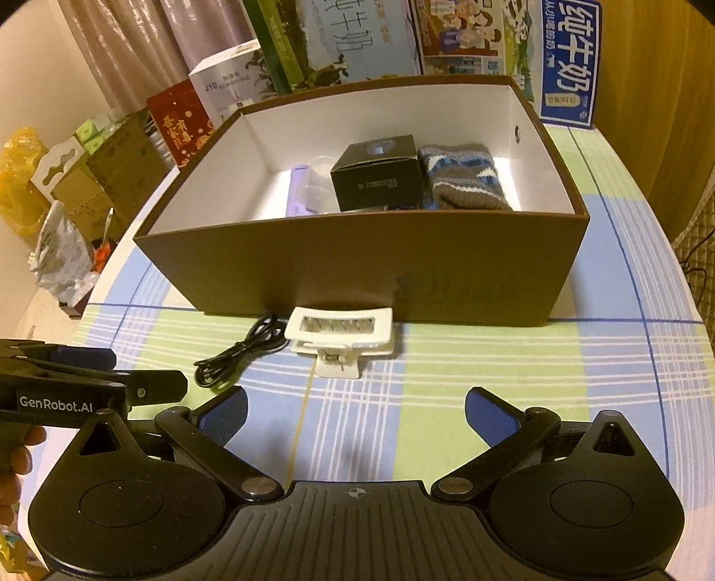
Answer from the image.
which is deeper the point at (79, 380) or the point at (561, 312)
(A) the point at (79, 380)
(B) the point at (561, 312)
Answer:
B
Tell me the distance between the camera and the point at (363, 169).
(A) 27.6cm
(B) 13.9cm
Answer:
A
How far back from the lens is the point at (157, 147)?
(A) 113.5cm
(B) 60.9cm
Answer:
A
